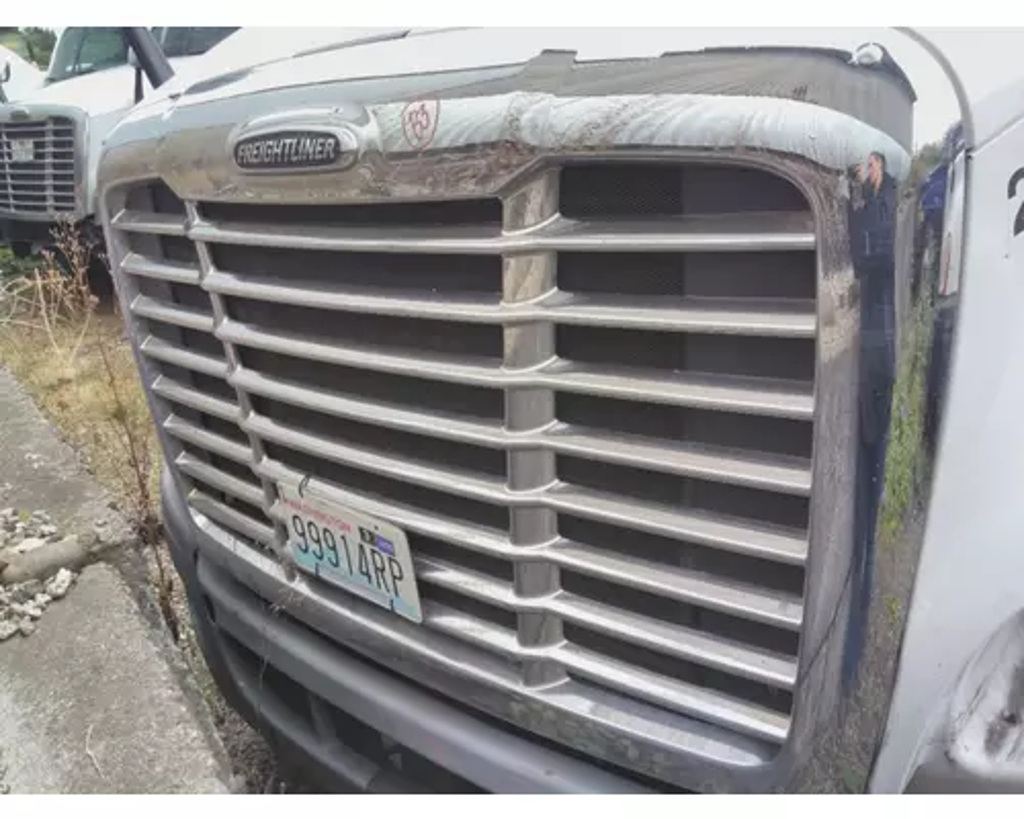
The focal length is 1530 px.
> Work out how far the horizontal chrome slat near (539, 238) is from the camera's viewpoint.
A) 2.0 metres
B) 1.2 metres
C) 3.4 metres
A
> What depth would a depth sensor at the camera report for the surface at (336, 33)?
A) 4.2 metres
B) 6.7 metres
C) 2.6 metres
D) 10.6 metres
C
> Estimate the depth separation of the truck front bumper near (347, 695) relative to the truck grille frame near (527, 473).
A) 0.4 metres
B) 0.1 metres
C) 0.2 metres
A
